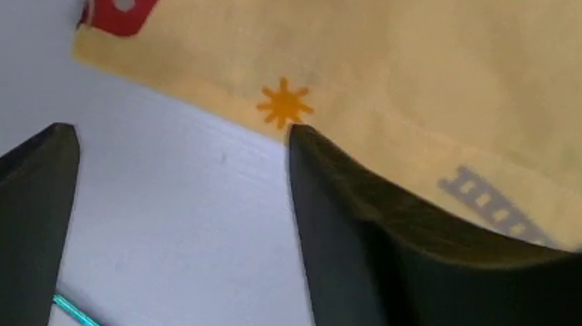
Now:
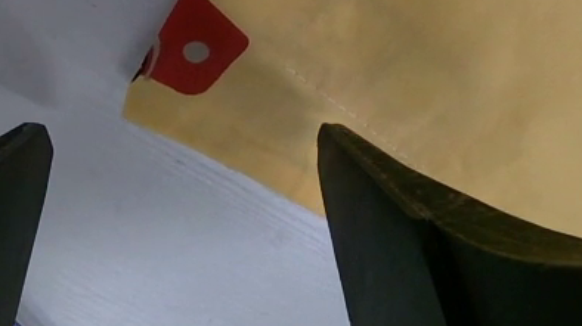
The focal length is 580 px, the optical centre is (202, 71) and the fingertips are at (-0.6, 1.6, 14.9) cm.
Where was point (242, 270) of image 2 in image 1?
[198, 189]
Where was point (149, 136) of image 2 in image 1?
[97, 73]
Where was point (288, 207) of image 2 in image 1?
[224, 126]
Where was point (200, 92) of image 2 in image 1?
[133, 33]
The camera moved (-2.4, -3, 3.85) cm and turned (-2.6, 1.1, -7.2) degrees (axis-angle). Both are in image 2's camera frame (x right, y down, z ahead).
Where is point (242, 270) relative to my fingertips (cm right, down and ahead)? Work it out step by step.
Same point in image 1: (198, 189)
Lens distortion: small
With the camera's turn undone = (198, 189) rotated by (2.6, -1.1, 7.2) degrees = (174, 160)
Shift in y = 160 - 270 = -110 px
Pixels from centre = 160 - 71 = 89 px
Depth = (focal length × move down - pixels from centre × move ahead) / shift = (580 × (-3) - 89 × 3.85) / (-110) = (-1740 - 342.65) / (-110) = -2082.65 / (-110) = 18.9 cm
Right of the camera = (x - centre x) × depth / focal length = (242 - 202) × 18.9 / 580 = 1.3 cm
Down from the camera = (y - centre y) × depth / focal length = (270 - 71) × 18.9 / 580 = 6.5 cm
From the fingertips = (right, down, depth) - fingertips = (1.3, 6.5, 18.9) - (-0.6, 1.6, 14.9) = (1.9, 4.9, 4.0) cm
Between the fingers? no
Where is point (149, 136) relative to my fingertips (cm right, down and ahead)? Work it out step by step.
Same point in image 1: (97, 73)
Lens distortion: small
With the camera's turn undone = (97, 73) rotated by (2.6, -1.1, 7.2) degrees = (88, 33)
Shift in y = 33 - 136 = -103 px
Pixels from centre = 33 - 71 = -38 px
Depth = (focal length × move down - pixels from centre × move ahead) / shift = (580 × (-3) - (-38) × 3.85) / (-103) = (-1740 - (-146.3)) / (-103) = -1593.7 / (-103) = 15.5 cm
Right of the camera = (x - centre x) × depth / focal length = (149 - 202) × 15.5 / 580 = -1.4 cm
Down from the camera = (y - centre y) × depth / focal length = (136 - 71) × 15.5 / 580 = 1.7 cm
From the fingertips = (right, down, depth) - fingertips = (-1.4, 1.7, 15.5) - (-0.6, 1.6, 14.9) = (-0.8, 0.1, 0.6) cm
Between the fingers? yes
